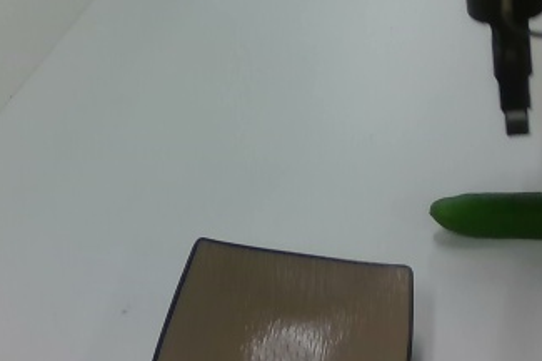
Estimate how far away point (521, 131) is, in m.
0.99
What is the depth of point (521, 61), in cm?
92.7
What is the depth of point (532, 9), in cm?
93.6
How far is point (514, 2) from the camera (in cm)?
93.0
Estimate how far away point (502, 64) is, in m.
0.93
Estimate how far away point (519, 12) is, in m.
0.94
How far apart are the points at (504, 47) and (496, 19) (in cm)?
3.0
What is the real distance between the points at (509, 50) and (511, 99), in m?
0.05
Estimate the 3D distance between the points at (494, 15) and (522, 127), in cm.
11.8
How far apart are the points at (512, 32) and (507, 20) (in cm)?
1.3
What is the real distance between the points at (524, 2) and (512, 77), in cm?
6.9
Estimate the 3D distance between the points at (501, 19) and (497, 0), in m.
0.02
